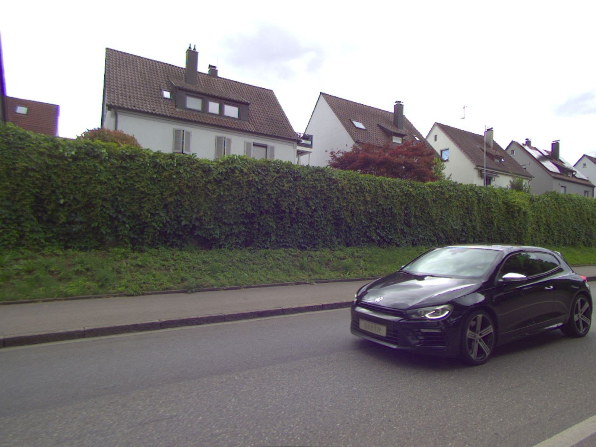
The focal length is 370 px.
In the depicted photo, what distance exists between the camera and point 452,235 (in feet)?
55.3

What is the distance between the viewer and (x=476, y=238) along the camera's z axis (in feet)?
59.4

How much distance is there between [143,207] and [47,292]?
11.6ft

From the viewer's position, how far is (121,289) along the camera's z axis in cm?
803

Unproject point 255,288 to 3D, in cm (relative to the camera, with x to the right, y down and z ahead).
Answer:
(-105, 153, 895)

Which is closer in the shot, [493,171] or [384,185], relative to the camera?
[384,185]

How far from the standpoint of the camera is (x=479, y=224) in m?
18.2

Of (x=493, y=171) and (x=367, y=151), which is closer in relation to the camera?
(x=367, y=151)

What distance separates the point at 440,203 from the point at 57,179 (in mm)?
14641

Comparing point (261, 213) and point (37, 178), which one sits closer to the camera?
point (37, 178)

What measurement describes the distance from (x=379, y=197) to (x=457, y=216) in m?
4.92

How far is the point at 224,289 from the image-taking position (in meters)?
8.92

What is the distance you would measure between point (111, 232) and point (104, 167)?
1.76 metres

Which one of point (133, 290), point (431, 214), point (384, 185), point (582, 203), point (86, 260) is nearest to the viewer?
point (133, 290)

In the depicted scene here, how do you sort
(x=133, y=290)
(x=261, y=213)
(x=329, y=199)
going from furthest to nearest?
(x=329, y=199)
(x=261, y=213)
(x=133, y=290)

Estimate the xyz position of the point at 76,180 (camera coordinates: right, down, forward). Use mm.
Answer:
(-5801, -1075, 9605)

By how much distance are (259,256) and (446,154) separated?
1291 inches

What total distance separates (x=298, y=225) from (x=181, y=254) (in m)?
4.31

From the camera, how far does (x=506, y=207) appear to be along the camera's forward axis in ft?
61.3

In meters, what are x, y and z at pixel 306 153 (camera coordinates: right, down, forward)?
(0.81, -6.17, 33.70)

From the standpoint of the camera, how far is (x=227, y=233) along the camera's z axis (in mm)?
11771

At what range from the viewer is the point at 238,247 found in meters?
11.8

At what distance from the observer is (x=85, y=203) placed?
993 centimetres
